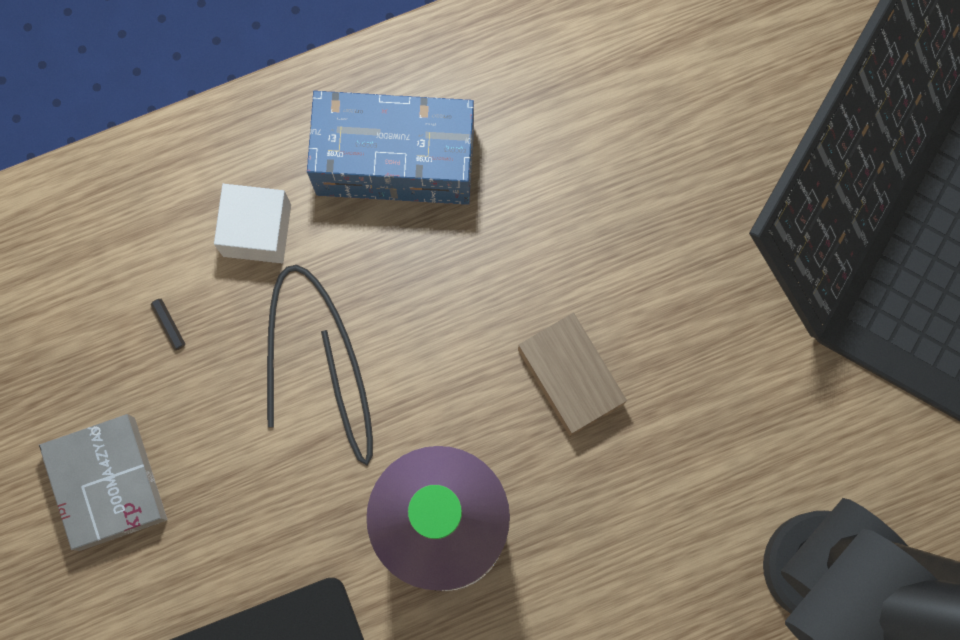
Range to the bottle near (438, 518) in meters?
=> 0.93
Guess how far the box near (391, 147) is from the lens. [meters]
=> 1.21
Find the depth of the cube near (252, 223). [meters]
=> 1.23
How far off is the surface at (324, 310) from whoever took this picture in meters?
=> 1.26
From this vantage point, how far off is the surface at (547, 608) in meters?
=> 1.23
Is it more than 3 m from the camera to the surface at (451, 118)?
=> no
